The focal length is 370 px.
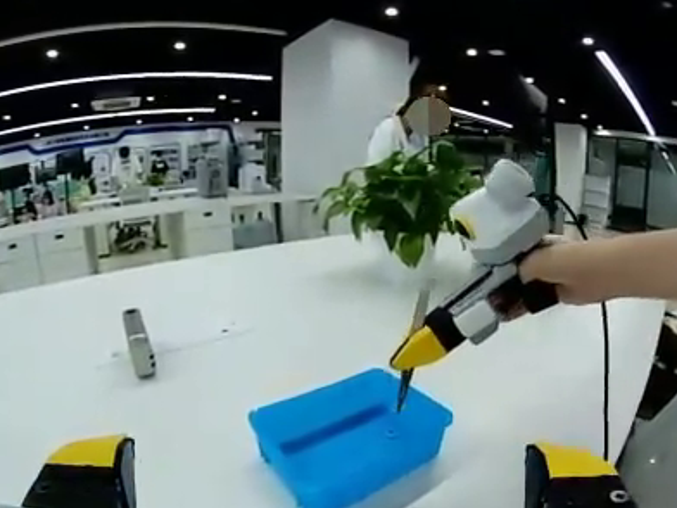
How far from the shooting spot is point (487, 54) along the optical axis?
345.7 cm

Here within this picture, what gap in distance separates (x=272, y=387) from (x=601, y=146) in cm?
640.4

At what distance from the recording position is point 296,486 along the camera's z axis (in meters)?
0.24

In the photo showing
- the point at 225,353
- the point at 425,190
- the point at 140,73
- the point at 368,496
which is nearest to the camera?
the point at 368,496

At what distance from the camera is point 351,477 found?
0.25 metres

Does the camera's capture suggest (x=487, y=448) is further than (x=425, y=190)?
No

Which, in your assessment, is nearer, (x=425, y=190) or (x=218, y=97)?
(x=425, y=190)

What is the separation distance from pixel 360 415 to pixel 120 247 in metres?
4.76

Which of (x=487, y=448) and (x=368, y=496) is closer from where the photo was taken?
(x=368, y=496)

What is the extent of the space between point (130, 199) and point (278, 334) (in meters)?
3.90

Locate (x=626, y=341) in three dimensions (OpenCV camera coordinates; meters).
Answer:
(0.537, 0.156, 0.510)

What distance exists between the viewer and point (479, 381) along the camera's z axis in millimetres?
452

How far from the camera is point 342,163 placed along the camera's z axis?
3121 millimetres

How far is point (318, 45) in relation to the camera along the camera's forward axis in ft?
9.79

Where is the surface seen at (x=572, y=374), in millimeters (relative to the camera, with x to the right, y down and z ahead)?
(349, 175, 440)

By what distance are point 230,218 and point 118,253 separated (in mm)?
2317

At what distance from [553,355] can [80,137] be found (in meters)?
6.20

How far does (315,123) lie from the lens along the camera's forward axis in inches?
125.87

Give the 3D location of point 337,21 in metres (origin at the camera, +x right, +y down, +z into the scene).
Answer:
(-0.004, -2.090, 2.800)

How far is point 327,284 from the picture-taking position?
0.85 m

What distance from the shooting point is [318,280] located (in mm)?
874

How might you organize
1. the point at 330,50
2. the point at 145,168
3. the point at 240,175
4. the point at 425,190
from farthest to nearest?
the point at 145,168 → the point at 240,175 → the point at 330,50 → the point at 425,190

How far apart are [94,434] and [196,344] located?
25.1 centimetres
